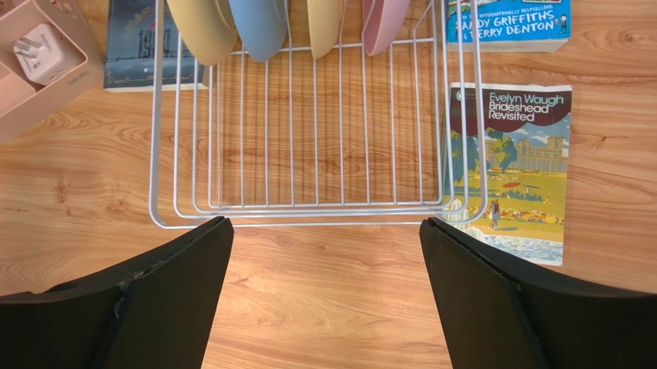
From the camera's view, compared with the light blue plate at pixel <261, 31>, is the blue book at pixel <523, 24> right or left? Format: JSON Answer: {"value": "right"}
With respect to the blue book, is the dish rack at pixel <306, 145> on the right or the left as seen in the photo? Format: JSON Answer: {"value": "left"}
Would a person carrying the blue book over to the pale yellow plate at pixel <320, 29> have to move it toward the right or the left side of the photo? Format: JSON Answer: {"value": "left"}
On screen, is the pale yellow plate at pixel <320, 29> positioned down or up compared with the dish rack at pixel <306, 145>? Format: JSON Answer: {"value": "up"}
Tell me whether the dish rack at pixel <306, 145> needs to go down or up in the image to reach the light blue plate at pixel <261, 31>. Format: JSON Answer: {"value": "up"}
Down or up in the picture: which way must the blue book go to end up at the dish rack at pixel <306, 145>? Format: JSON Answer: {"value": "down"}
